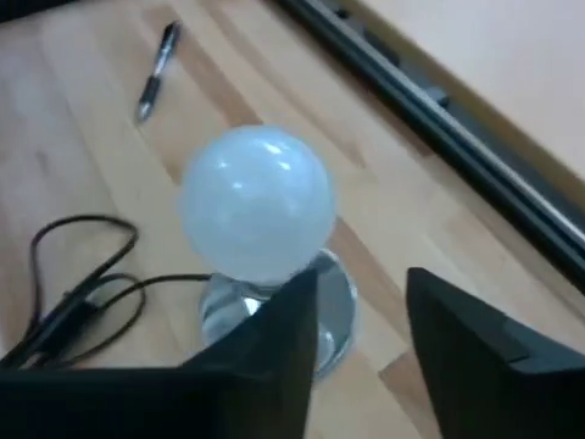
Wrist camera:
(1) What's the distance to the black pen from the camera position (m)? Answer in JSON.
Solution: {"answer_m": 0.354}
